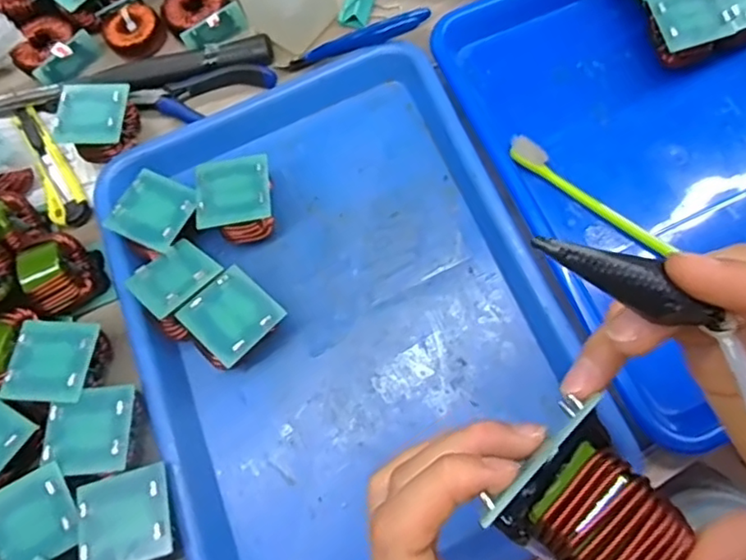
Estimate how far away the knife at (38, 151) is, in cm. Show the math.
Edges: (32, 106), (73, 227)
Physical size across the view ≈ 9.2 cm
Size in the image = sqrt((73 - 32)^2 + (227 - 106)^2) = 128 px
Focal length ≈ 600 px
Distance = focal length * physical size / size in the image = 600 * 9.2 / 128 = 43.1 cm
